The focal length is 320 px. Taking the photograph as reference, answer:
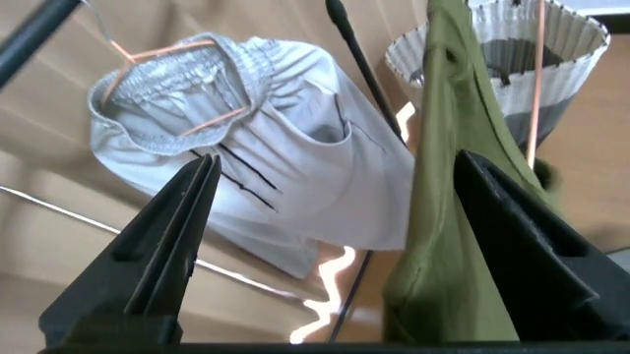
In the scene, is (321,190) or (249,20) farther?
(249,20)

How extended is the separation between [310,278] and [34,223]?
70.5 cm

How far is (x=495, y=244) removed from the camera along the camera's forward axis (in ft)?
0.41

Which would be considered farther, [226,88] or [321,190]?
[321,190]

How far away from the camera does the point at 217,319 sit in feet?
2.52

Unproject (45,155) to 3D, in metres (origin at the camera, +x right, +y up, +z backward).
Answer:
(-0.360, 0.027, -0.425)

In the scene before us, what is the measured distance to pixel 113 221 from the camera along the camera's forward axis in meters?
0.50

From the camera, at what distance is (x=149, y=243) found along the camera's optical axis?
104 mm

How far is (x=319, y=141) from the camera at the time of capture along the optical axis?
1.466 feet

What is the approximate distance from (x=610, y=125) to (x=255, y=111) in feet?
3.94

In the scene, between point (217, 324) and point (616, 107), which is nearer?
point (217, 324)

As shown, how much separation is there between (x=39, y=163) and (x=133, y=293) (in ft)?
1.49

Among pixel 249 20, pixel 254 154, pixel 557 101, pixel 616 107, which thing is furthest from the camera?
pixel 616 107

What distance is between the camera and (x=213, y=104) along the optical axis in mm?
423

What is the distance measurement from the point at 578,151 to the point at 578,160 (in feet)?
0.11

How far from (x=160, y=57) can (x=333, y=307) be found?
0.98 metres

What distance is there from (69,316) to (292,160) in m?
0.40

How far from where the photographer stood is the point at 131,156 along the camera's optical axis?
452mm

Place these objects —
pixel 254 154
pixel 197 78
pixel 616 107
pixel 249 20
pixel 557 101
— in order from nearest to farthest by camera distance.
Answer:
pixel 197 78
pixel 254 154
pixel 249 20
pixel 557 101
pixel 616 107

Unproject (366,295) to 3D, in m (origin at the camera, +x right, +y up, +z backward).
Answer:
(0.187, -0.407, -1.077)

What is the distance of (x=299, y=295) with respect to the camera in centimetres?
96.8

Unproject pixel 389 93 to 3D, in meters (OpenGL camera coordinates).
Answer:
(0.286, 0.304, -1.169)

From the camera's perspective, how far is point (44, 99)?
428mm
